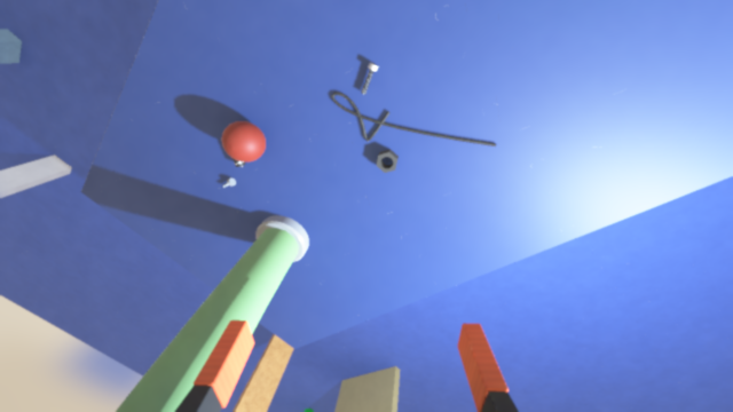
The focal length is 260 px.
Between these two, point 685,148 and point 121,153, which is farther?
point 121,153

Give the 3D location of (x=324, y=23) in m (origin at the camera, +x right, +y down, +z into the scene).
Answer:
(-0.045, -0.198, 0.279)

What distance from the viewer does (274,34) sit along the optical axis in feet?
0.96

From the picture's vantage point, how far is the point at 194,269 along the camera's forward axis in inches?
21.97

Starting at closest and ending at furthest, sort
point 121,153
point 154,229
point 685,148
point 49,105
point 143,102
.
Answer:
point 685,148, point 143,102, point 121,153, point 154,229, point 49,105

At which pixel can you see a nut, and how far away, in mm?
(383, 165), 343 mm

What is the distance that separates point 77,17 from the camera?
3.498ft

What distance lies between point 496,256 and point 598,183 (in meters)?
0.16

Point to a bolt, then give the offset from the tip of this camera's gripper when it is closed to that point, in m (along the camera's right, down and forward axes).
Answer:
(369, 77), offset (0.009, -0.206, 0.170)

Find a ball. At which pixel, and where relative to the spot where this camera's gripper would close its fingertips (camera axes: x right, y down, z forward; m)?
(243,141), offset (-0.147, -0.140, 0.198)

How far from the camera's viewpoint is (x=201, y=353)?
238 millimetres

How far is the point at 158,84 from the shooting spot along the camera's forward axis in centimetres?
35.1

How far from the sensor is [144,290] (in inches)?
82.78

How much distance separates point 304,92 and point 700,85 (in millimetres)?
407

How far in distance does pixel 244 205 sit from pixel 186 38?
0.781 ft

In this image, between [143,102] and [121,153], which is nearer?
[143,102]

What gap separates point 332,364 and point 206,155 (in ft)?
7.40

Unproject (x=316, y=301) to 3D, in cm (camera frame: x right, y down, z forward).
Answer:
(-10.4, 19.9, 53.5)

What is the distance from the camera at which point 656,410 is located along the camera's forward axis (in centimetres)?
167.4

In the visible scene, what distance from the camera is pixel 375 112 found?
0.32 meters
